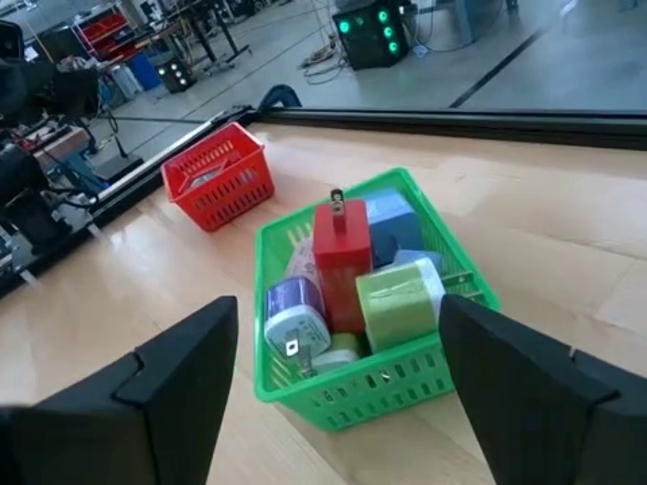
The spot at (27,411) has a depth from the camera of 3.6 centimeters.
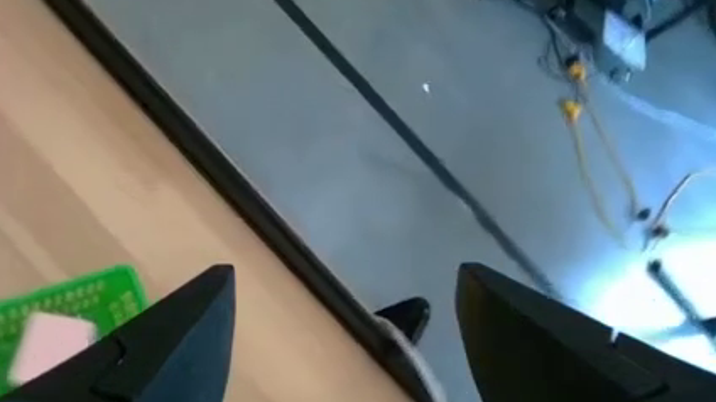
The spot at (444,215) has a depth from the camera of 198.1 centimeters.
